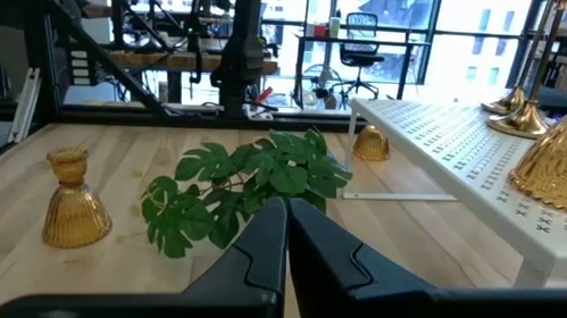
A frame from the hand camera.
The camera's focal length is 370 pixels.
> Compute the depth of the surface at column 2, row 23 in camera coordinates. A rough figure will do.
66 cm
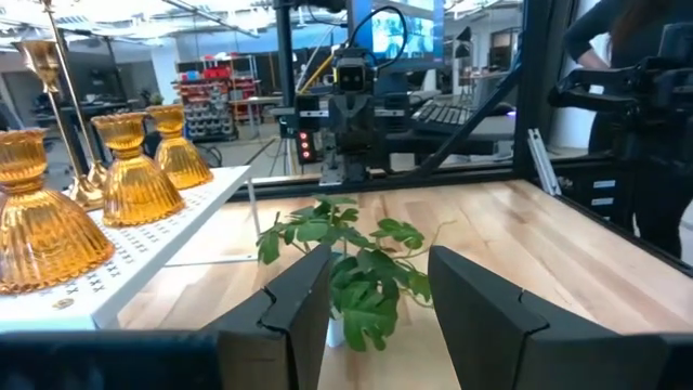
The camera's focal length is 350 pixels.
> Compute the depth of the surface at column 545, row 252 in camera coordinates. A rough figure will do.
48 cm
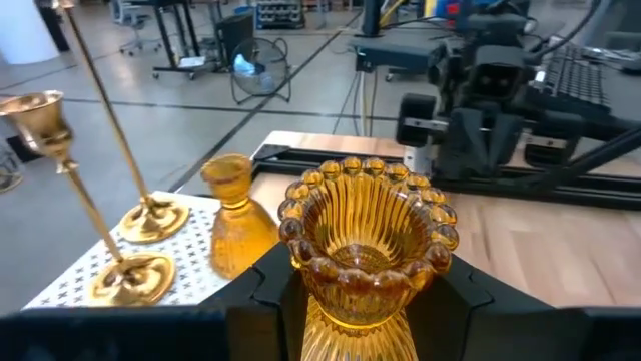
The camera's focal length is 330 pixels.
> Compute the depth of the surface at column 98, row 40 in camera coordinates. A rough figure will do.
492 cm
